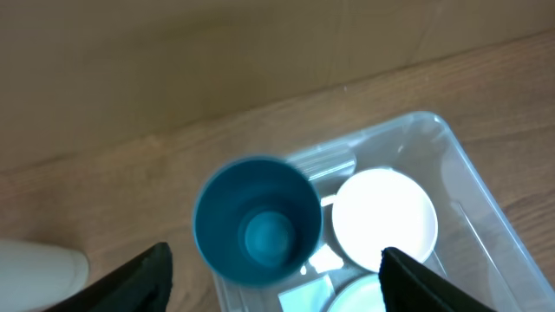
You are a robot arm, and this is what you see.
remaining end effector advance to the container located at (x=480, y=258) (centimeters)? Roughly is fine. 16 cm
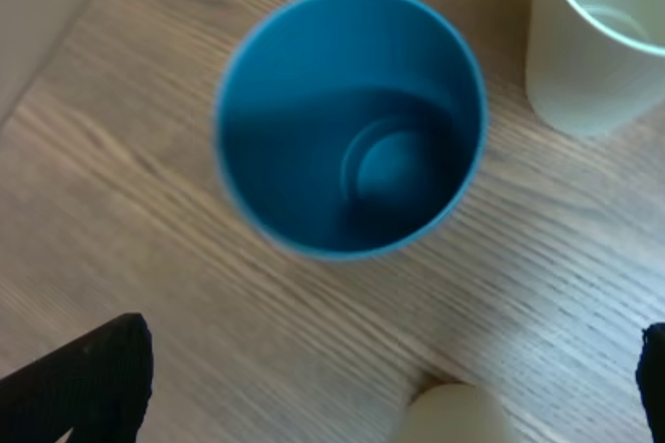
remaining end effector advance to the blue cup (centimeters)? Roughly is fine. 14 cm
